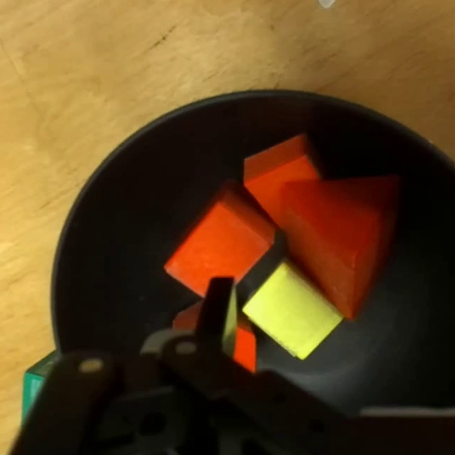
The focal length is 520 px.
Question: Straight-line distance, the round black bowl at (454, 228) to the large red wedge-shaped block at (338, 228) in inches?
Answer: 1.7 inches

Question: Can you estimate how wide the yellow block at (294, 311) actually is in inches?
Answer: 1.4 inches

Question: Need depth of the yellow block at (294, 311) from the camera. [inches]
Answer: 8.4 inches

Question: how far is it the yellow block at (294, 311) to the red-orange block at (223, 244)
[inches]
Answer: 1.6 inches

